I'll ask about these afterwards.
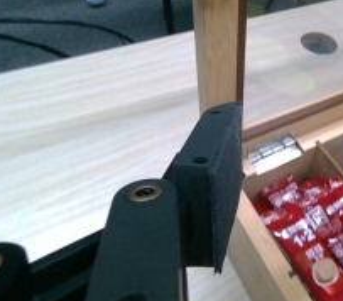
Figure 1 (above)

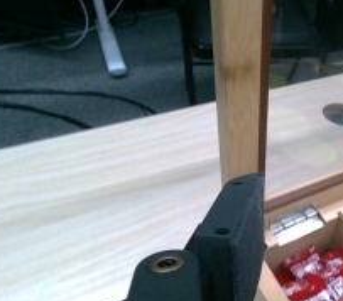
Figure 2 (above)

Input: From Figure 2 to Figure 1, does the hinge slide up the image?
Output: Yes
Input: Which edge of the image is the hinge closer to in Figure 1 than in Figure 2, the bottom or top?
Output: Top
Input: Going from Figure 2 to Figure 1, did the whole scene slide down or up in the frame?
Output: Up
